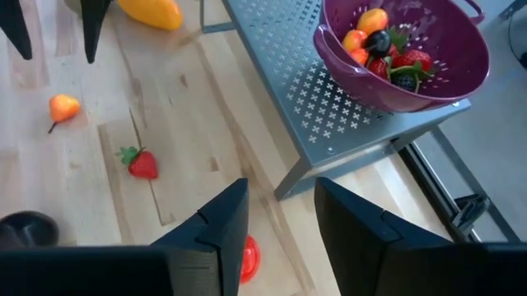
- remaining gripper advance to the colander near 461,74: 5.9 inches
